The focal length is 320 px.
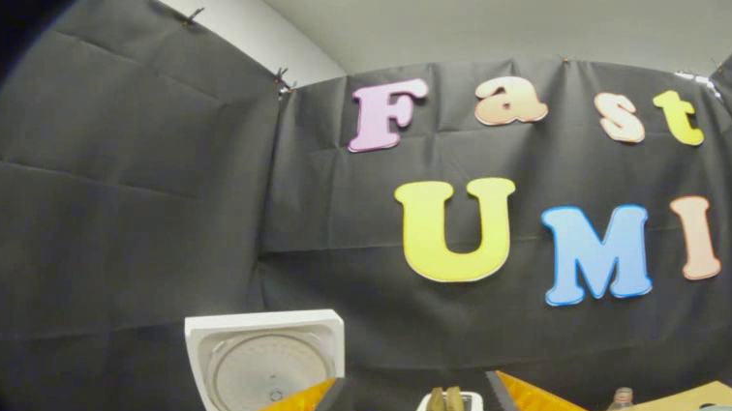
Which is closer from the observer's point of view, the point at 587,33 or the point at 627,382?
the point at 627,382

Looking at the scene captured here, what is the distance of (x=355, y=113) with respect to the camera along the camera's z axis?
125.8cm

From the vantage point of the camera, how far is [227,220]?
41.72 inches

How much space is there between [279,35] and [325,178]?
2383mm

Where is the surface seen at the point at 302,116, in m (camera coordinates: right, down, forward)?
(-0.310, -0.483, 1.402)

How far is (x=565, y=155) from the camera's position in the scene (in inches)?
32.92

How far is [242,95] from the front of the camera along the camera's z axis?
125.8 cm

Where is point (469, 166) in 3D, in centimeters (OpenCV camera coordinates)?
(32.9, -14.9, 95.6)

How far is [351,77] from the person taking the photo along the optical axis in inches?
54.41

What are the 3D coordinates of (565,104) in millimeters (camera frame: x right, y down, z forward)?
(693, -444, 894)

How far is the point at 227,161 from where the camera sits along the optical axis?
3.664ft

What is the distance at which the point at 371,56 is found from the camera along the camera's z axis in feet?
9.97

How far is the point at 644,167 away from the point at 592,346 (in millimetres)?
681

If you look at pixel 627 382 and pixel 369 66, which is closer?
pixel 627 382

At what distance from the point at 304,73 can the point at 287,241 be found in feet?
7.99

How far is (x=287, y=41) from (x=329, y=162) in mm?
2352

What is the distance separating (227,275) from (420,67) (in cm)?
121.9

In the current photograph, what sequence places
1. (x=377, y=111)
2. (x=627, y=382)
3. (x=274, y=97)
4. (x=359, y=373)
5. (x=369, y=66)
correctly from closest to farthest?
1. (x=627, y=382)
2. (x=359, y=373)
3. (x=377, y=111)
4. (x=274, y=97)
5. (x=369, y=66)

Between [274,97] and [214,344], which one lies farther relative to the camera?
[274,97]

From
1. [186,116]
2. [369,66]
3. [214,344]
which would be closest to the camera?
[214,344]

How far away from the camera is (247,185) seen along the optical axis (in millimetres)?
1200

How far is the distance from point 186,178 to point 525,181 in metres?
1.10

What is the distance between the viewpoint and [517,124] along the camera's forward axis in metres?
0.95
